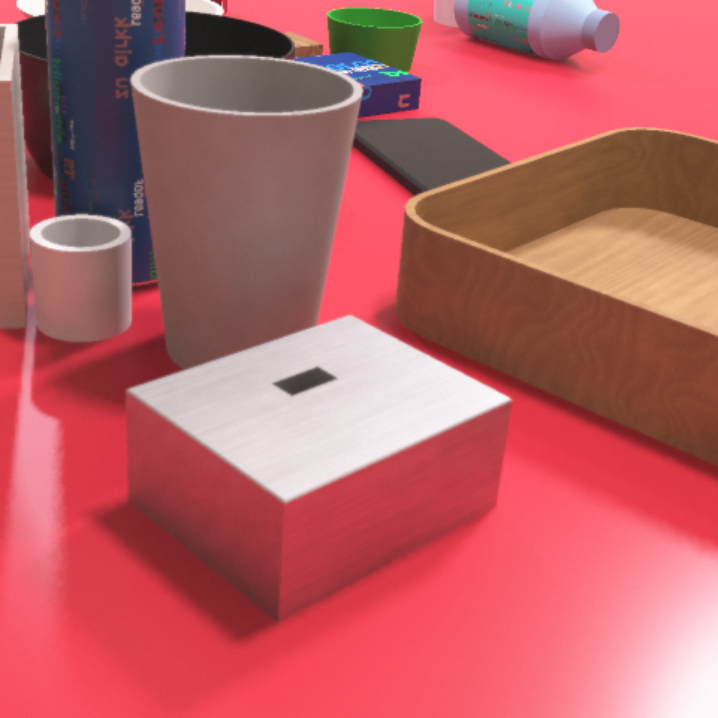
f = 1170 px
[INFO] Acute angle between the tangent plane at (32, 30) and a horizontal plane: 89°
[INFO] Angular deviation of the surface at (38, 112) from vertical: 7°
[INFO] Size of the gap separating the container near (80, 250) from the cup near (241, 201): 13 millimetres
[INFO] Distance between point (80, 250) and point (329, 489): 170 millimetres
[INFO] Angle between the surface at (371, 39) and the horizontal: 82°
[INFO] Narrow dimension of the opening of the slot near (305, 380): 9 millimetres
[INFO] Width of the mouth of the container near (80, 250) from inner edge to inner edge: 29 millimetres
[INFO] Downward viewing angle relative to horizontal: 27°
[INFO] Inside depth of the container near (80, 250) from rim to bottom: 31 millimetres
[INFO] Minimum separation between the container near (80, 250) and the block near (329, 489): 94 millimetres
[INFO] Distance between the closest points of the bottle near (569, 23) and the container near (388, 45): 89 millimetres
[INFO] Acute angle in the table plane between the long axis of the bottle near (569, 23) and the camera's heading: 44°
